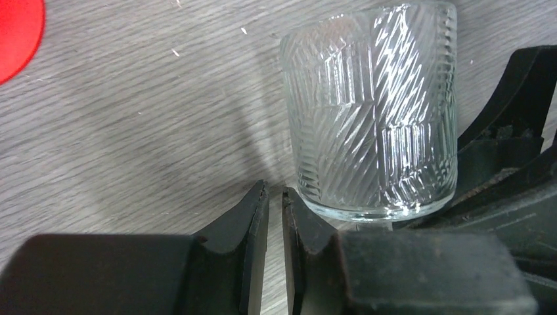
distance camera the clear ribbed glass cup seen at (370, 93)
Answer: Approx. 10.3 cm.
